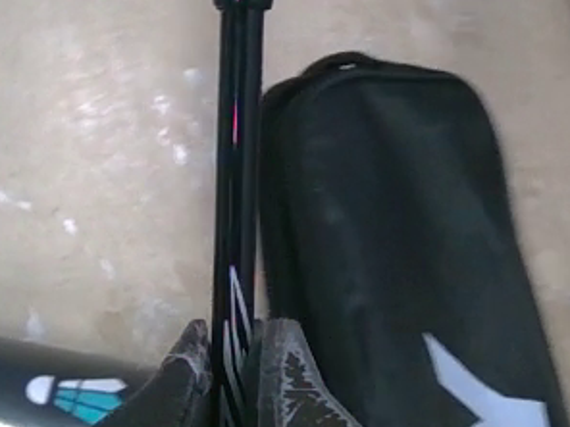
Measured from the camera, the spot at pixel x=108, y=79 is 33.8 cm away.
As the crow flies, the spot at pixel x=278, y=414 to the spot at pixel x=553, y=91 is 30.5 cm.
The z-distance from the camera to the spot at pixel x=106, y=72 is 33.8 cm.
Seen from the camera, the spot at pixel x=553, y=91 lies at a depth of 36.9 cm.
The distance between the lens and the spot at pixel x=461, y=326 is 27.2 cm.
